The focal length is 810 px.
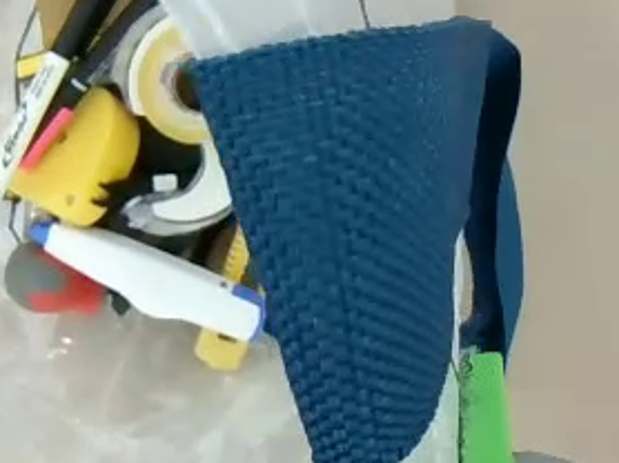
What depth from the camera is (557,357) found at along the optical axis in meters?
0.385

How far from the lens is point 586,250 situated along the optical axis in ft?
1.222

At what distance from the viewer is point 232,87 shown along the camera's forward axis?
3.17 inches

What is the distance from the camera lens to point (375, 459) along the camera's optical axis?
0.298 feet

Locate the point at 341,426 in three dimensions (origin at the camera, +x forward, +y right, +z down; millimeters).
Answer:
(89, 3, 22)

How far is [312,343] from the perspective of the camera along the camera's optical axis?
86mm

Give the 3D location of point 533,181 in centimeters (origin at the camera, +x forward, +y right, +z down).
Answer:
(36.8, 10.4, -2.4)

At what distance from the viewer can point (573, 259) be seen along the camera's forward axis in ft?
1.227

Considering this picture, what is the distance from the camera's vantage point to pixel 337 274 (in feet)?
0.280

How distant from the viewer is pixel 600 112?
0.358m

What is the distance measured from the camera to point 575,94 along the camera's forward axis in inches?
14.06
